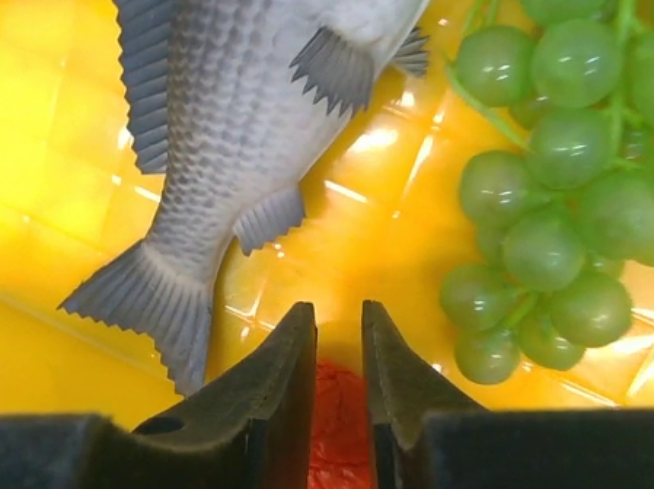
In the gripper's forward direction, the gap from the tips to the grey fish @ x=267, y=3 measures 4 cm.
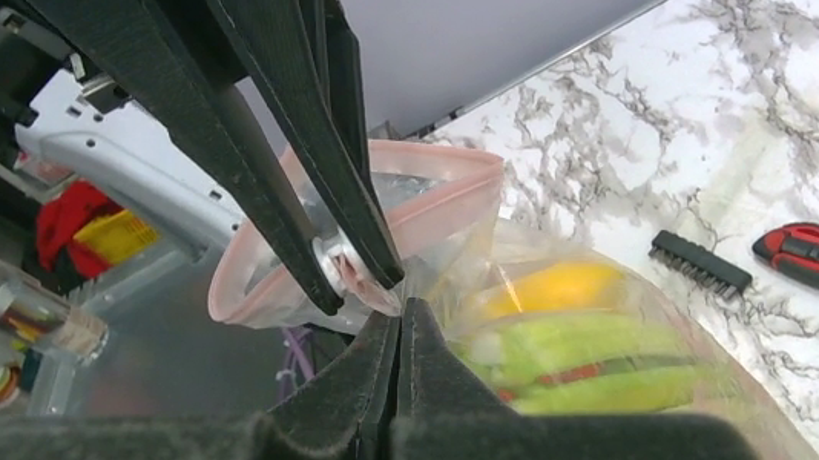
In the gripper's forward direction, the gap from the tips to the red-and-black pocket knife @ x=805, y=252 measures 16 cm.
